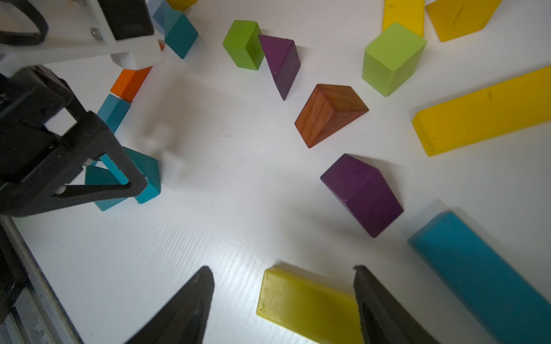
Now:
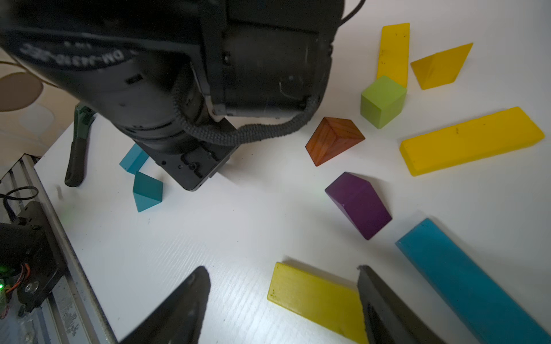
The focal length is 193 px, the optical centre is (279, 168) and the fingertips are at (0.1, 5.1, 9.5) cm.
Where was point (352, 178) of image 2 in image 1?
[354, 164]
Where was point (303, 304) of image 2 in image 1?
[298, 319]
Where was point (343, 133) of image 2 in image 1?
[342, 105]
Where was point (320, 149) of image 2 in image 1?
[313, 127]
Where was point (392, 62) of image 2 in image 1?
[403, 4]
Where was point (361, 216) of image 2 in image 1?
[367, 211]
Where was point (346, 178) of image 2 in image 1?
[347, 163]
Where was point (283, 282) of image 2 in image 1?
[275, 294]
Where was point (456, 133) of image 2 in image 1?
[488, 98]
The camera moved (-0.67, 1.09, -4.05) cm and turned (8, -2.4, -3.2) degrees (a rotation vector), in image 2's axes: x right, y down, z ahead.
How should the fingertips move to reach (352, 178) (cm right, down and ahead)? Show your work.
Same point in image 1: (354, 164)
Lens distortion: small
Corrected for the turn = (354, 164) rotated by (-8, 2.4, 3.2) degrees = (364, 196)
Shift in y = 196 − 178 = 18 px
Pixels from centre = 196 − 168 = 28 px
Depth = (focal length × move down − pixels from centre × move ahead) ÷ shift = (193 × 1.09 − 28 × (-4.05)) ÷ 18 = (210.37 − (-113.4)) ÷ 18 = 323.77 ÷ 18 = 18.0 cm
Right of the camera = (x − centre x) × depth ÷ focal length = (352 − 279) × 18.0 ÷ 193 = 6.8 cm
Down from the camera = (y − centre y) × depth ÷ focal length = (178 − 168) × 18.0 ÷ 193 = 0.9 cm
From the fingertips = (right, down, depth) − fingertips = (6.8, 0.9, 18.0) − (0.1, 5.1, 9.5) = (6.7, -4.2, 8.5) cm
Between the fingers? no
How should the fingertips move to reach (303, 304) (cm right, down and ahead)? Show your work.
Same point in image 1: (298, 319)
Lens distortion: small
Corrected for the turn = (298, 319) rotated by (-8, 2.4, 3.2) degrees = (299, 370)
Shift in y = 370 − 304 = 66 px
Pixels from centre = 370 − 168 = 202 px
Depth = (focal length × move down − pixels from centre × move ahead) ÷ shift = (193 × 1.09 − 202 × (-4.05)) ÷ 66 = (210.37 − (-818.1)) ÷ 66 = 1028.47 ÷ 66 = 15.6 cm
Right of the camera ≈ 1.9 cm
Down from the camera ≈ 10.2 cm
From the fingertips = (right, down, depth) − fingertips = (1.9, 10.2, 15.6) − (0.1, 5.1, 9.5) = (1.8, 5.1, 6.1) cm
Between the fingers? no
